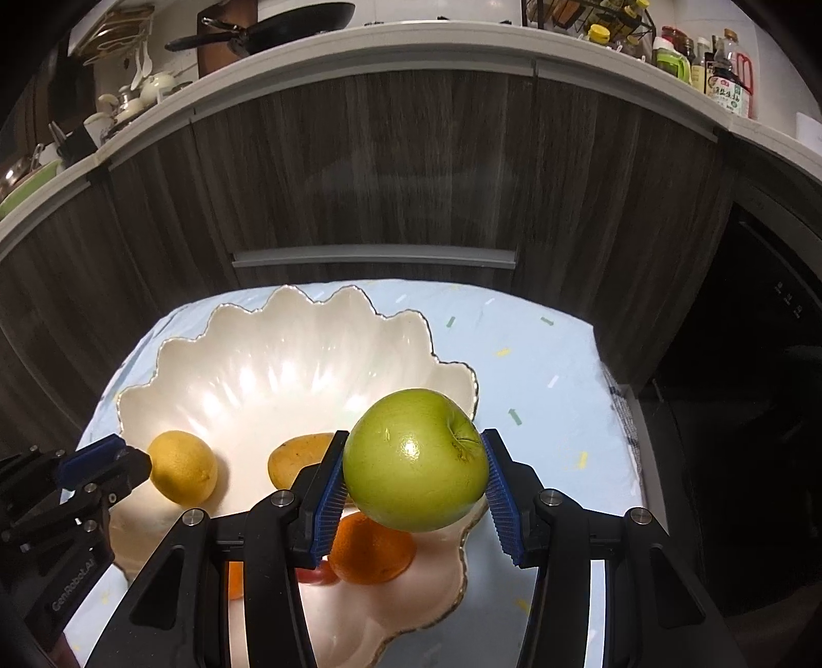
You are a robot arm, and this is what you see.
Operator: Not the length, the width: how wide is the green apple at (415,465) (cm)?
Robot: About 4.4 centimetres
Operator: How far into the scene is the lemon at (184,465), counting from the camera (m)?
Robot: About 0.158 metres
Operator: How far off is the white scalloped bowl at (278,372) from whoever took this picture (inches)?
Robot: About 9.9 inches
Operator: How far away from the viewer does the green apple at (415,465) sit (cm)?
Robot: About 8.2 centimetres
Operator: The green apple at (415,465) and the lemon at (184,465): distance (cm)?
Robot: About 17.5 centimetres
